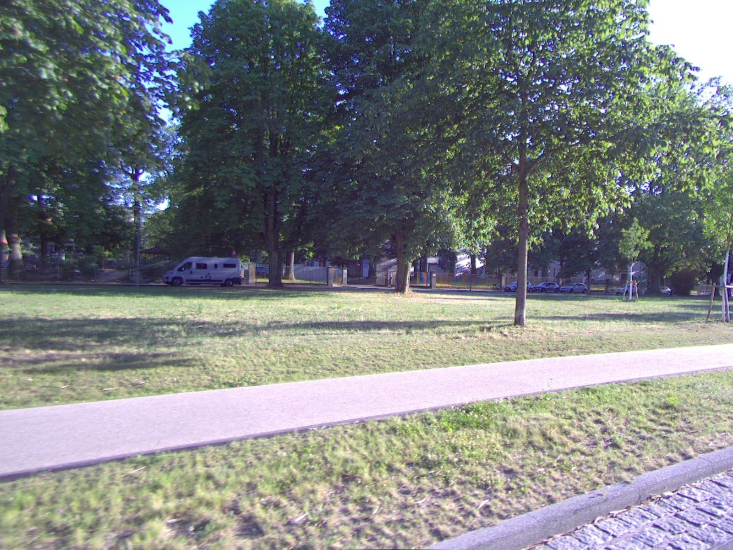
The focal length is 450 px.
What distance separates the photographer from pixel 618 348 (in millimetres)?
8912

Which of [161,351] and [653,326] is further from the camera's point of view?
[653,326]

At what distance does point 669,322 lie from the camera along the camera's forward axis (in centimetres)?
1312

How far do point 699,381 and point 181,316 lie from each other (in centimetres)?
1063

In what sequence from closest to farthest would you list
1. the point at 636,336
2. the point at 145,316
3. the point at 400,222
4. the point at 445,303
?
the point at 636,336
the point at 145,316
the point at 445,303
the point at 400,222

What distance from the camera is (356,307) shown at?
15.3 meters

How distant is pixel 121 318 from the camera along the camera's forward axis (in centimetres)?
1053

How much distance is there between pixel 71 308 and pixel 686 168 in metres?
15.0

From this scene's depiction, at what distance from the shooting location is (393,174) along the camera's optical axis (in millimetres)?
10889

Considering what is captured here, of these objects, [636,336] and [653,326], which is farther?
[653,326]

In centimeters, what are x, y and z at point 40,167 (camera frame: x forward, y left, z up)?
(2544, 1734, 552)

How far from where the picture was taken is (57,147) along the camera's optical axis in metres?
8.04

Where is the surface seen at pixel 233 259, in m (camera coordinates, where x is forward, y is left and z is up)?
(39.94, 11.41, 1.29)

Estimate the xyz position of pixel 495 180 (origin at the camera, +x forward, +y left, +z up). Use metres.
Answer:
(12.12, -3.52, 2.47)

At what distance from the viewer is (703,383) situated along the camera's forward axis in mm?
6042

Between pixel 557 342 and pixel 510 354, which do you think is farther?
pixel 557 342

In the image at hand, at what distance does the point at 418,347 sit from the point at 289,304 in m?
7.92

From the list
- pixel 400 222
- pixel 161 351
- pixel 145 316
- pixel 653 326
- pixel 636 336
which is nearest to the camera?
pixel 161 351

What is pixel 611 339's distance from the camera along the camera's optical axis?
31.4 feet

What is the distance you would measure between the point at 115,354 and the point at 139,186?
226ft

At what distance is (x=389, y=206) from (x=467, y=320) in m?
12.0

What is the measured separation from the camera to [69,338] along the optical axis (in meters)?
7.32

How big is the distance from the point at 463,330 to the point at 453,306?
7.57 metres
